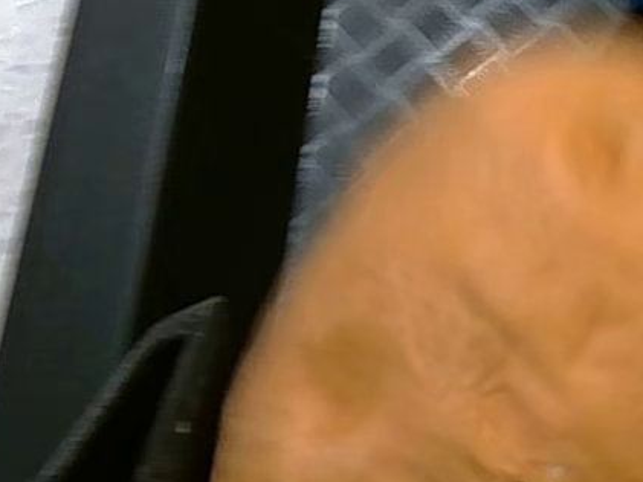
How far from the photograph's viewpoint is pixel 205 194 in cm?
17.2

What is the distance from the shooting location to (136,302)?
0.159 metres

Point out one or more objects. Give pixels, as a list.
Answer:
- orange-brown potato (532, 459)

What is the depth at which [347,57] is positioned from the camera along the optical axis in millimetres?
195

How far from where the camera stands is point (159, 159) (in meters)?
0.168

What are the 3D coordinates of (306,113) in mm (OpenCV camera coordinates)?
(-2, -24, 190)

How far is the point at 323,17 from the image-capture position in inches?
7.79

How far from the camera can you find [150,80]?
0.572ft

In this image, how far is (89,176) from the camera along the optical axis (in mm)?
172

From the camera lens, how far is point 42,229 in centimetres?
17.1
